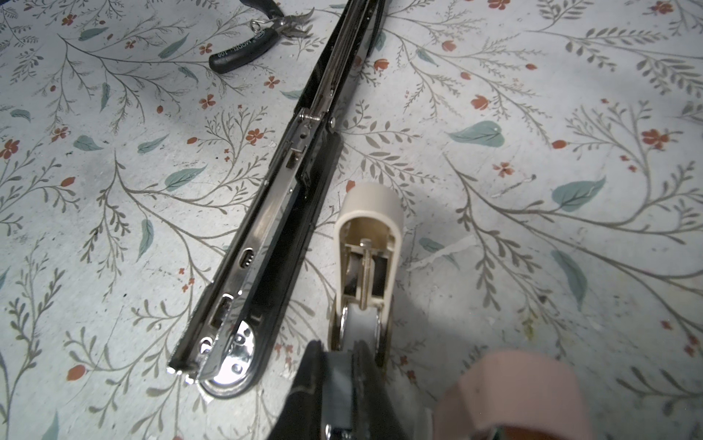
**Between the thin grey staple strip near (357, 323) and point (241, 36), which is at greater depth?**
Probably point (241, 36).

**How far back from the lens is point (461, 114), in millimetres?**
The camera is 167 millimetres from point (461, 114).

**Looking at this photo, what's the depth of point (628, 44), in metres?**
0.169 metres or so.

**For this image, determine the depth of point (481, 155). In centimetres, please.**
About 15.4 centimetres from the camera.

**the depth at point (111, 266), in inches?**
That's 6.3 inches.

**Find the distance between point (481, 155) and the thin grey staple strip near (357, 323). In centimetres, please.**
Looks like 12.2 centimetres.

